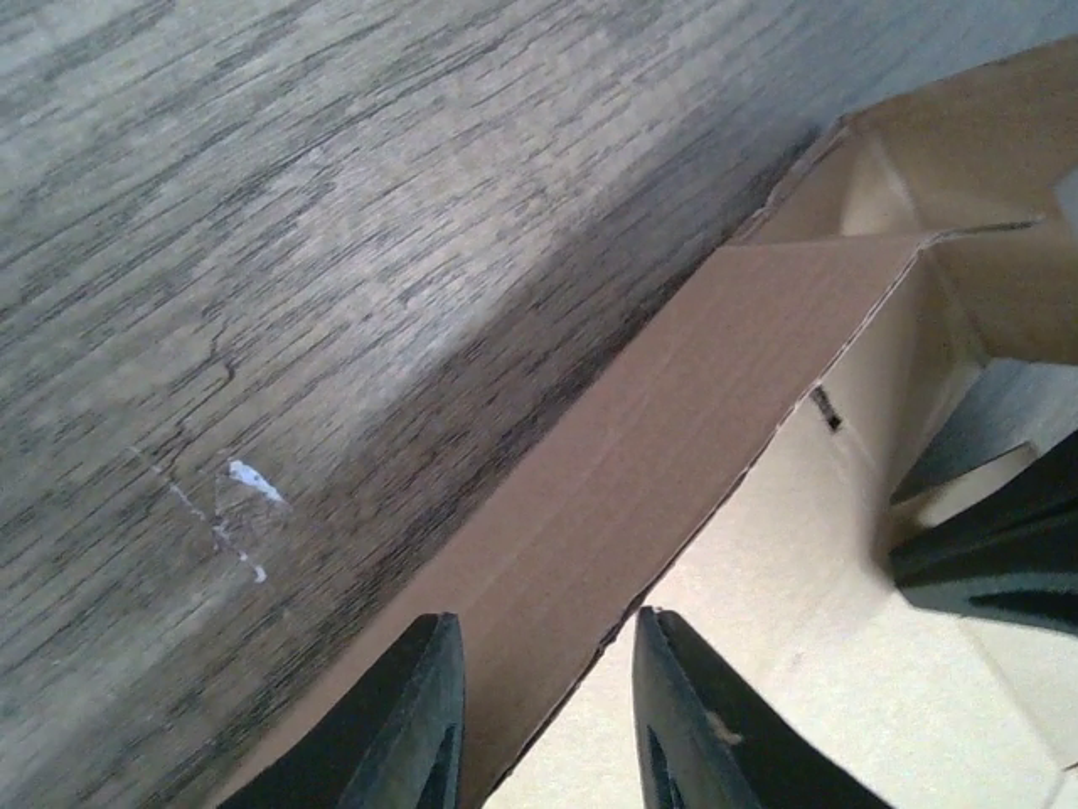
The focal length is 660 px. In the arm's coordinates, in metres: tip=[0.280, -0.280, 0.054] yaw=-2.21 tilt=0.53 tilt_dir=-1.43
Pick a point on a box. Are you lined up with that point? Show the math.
Box: at (758, 428)
Where the gripper would land: (500, 600)
Gap right in the picture ≈ 0.040 m
Gap up in the picture ≈ 0.030 m
Picture right, in the arm's axes = (cos(yaw), sin(yaw)) = (cos(-2.21), sin(-2.21)) = (-0.597, -0.803)
Picture up, in the arm's axes = (-sin(yaw), cos(yaw)) = (0.803, -0.597)
Move = gap right · picture right + gap up · picture up = 0.040 · (-0.597, -0.803) + 0.030 · (0.803, -0.597) = (0.000, -0.050) m
Goal = tip + move = (0.280, -0.280) + (0.000, -0.050) = (0.280, -0.330) m
Length of the move = √(0.000² + (-0.050)²) = 0.050 m
Lined up (within 0.02 m)? 0.050 ≥ 0.02, so no
